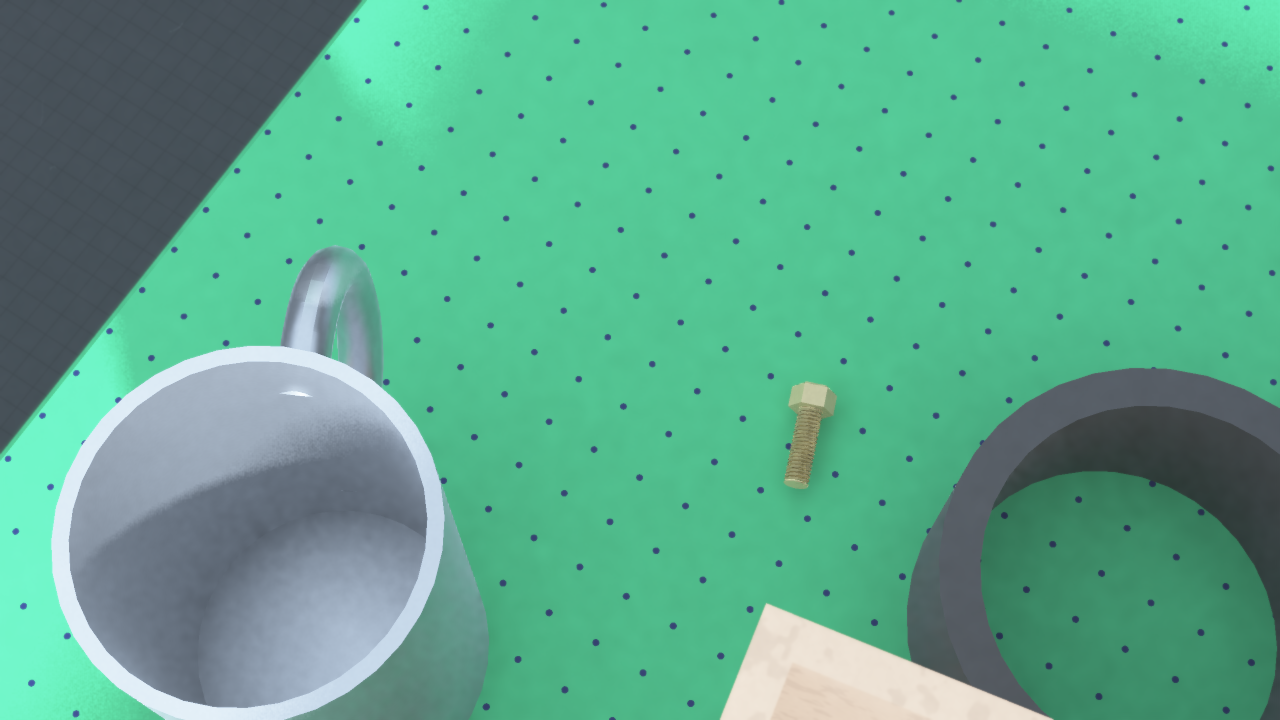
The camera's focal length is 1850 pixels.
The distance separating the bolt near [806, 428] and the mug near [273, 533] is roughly 13 centimeters.
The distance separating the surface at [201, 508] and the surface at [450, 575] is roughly 8 centimeters.
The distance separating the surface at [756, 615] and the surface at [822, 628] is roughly 23 centimeters.
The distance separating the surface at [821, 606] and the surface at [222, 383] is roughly 15 centimeters.
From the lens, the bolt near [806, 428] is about 43 centimeters away.
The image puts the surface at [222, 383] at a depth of 34 centimeters.
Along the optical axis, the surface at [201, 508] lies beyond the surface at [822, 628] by 19 centimeters.
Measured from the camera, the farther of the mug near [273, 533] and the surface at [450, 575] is the mug near [273, 533].
